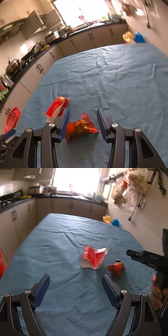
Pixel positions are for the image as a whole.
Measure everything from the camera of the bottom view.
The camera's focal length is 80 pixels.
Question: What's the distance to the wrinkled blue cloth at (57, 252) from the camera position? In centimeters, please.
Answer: 23.5 cm

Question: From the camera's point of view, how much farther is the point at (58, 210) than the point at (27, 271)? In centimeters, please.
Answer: 122.4 cm

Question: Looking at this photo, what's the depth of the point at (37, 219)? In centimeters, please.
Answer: 142.7 cm

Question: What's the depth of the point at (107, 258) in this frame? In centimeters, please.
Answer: 27.5 cm

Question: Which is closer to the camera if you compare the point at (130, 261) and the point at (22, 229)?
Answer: the point at (130, 261)

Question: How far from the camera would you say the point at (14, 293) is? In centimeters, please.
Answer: 10.3 cm

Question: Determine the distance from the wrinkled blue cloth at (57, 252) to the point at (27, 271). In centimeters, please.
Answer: 10.9 cm

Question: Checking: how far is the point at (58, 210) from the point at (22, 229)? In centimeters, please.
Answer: 79.3 cm

